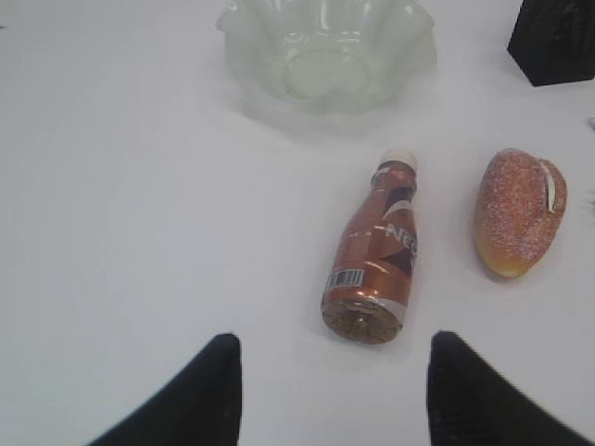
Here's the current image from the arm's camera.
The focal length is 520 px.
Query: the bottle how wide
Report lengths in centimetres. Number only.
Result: 5
